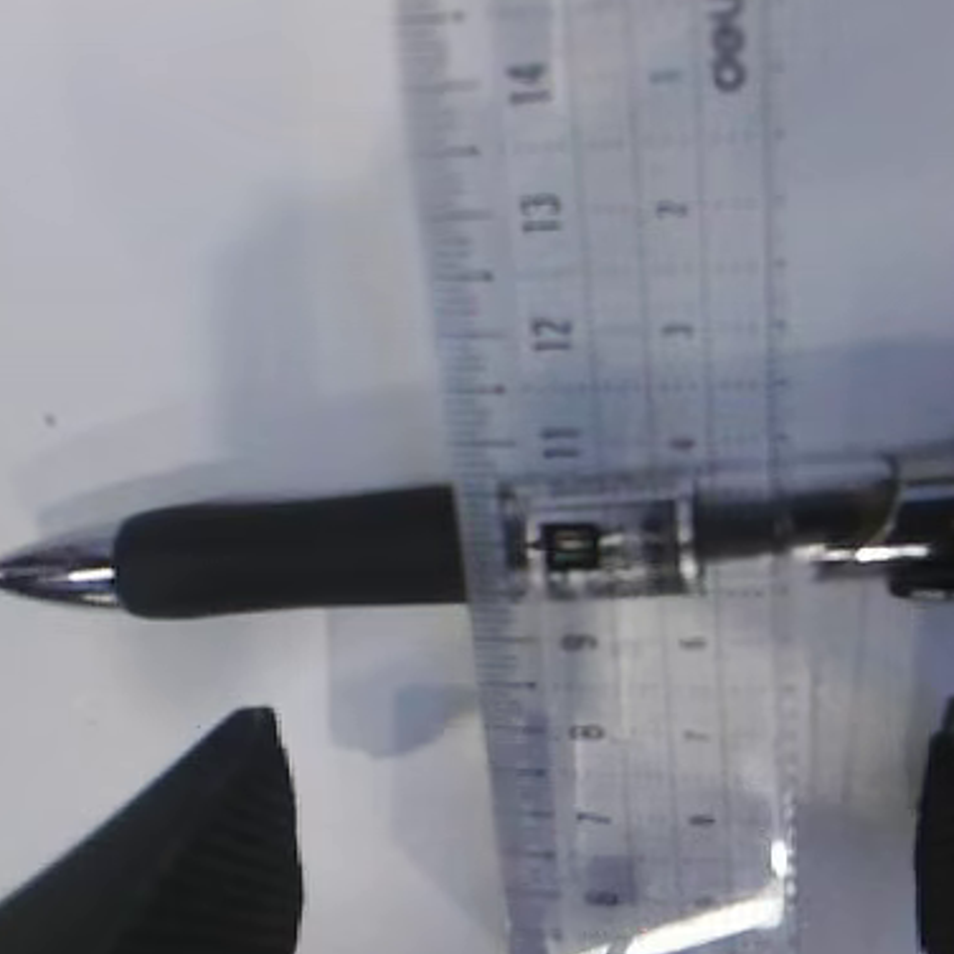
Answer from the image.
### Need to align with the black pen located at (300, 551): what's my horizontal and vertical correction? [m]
0.028 left / 0.017 up

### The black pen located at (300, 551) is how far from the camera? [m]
0.119

